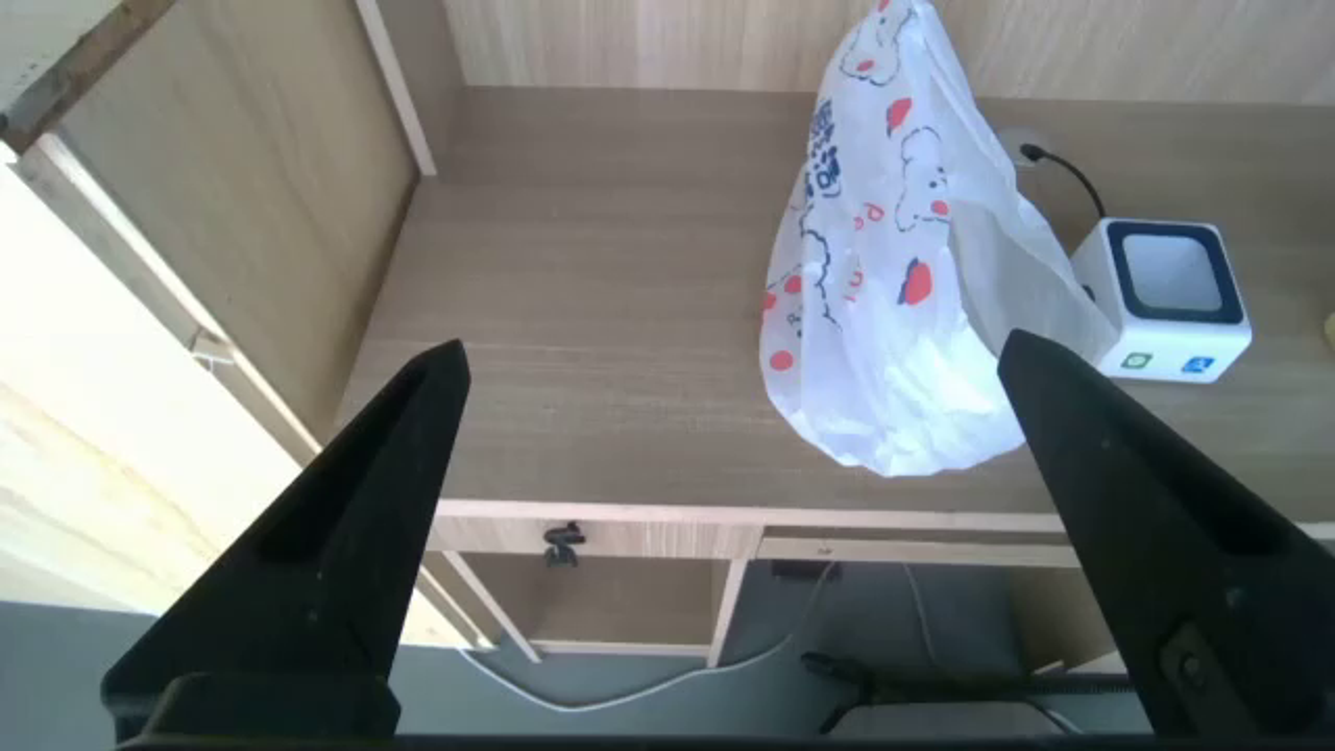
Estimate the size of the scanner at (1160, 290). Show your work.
Real size ~ 12.7 cm
Opposite edges: (1143, 222), (1185, 383)
Size in pixels = sqrt((1185 - 1143)**2 + (383 - 222)**2) = 166 px
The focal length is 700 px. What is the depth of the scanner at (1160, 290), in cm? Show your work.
Depth = focal length * real size / size in pixels = 700 * 12.7 / 166 = 53.6 cm
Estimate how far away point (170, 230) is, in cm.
37.1
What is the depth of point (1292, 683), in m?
0.069
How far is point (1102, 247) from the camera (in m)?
0.525
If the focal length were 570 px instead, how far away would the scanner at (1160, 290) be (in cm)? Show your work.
Depth = focal length * real size / size in pixels = 570 * 12.7 / 166 = 43.6 cm
